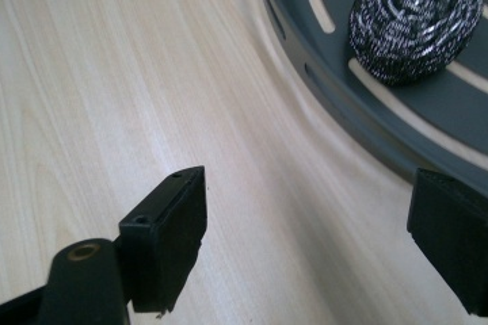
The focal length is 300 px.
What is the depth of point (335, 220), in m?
0.156
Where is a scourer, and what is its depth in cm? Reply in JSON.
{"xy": [414, 35], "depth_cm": 13.2}
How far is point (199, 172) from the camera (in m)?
0.093
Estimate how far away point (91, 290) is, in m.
0.052
